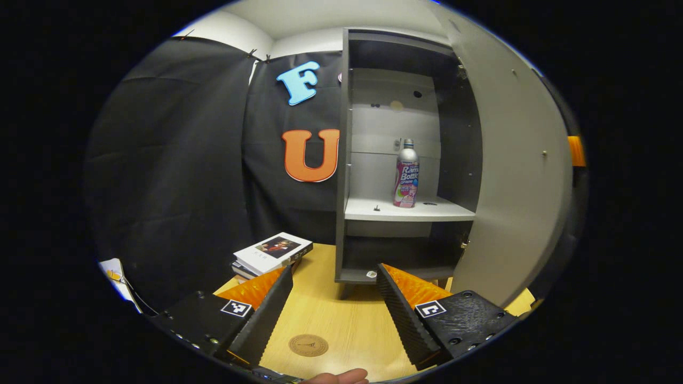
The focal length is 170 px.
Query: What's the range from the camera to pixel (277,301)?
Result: From where the picture was taken, pixel (277,301) is about 9.3 cm away.
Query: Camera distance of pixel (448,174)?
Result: From the viewpoint of this photo, pixel (448,174) is 48.8 cm away.
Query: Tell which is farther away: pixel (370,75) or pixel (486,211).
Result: Measured from the camera, the farther of pixel (370,75) and pixel (486,211) is pixel (370,75).
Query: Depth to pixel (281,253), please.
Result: In camera coordinates, pixel (281,253) has a depth of 49.9 cm.
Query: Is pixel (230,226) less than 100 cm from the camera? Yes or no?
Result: yes
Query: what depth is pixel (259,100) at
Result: Pixel (259,100) is at a depth of 75.5 cm.
